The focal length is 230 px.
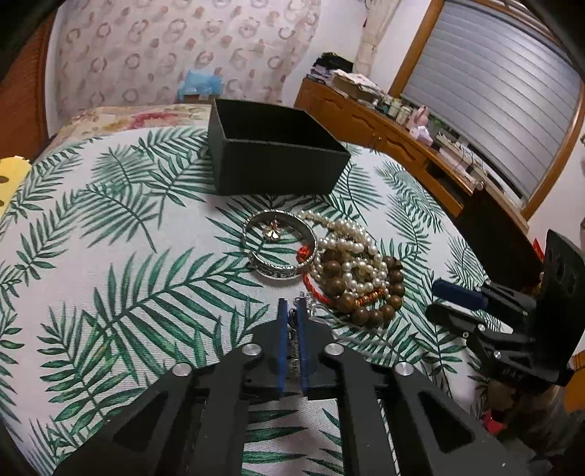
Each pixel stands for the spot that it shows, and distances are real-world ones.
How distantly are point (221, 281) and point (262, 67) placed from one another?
2.178 metres

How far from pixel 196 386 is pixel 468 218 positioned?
92.0 centimetres

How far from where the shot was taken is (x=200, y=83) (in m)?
1.395

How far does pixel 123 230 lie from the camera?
0.456 feet

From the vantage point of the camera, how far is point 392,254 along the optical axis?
224 millimetres

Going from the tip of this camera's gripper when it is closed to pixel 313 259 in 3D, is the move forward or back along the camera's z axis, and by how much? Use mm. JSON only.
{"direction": "forward", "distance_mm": 41}

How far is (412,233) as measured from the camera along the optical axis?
0.268 metres

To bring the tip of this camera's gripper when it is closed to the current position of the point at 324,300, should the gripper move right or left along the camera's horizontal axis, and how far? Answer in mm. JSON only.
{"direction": "right", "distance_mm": 23}

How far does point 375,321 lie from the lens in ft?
0.496

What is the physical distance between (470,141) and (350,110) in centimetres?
97.2

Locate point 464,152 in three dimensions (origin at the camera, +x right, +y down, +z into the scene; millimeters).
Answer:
(1220, -684, 1135)

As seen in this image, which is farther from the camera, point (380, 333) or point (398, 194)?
point (398, 194)

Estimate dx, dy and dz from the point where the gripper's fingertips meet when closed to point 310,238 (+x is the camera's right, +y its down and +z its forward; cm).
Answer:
(1.5, -4.3, 5.4)

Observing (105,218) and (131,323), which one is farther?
(105,218)

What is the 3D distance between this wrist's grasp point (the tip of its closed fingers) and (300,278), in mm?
39

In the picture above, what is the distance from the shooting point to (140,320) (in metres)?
0.108

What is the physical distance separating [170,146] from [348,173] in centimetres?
24.6

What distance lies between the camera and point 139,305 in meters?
0.113

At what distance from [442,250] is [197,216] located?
0.312m

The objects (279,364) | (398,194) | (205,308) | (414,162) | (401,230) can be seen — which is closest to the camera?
(279,364)

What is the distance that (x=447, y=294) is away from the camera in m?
0.171

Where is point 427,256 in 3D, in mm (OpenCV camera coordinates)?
(170, 9, 247)

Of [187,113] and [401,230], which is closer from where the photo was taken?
[401,230]

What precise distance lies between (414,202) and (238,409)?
382 mm

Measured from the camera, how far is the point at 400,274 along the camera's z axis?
0.183 meters

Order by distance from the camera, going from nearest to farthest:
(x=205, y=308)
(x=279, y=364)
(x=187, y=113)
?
1. (x=279, y=364)
2. (x=205, y=308)
3. (x=187, y=113)

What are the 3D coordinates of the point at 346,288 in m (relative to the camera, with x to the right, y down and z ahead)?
(0.042, 0.031, 0.171)
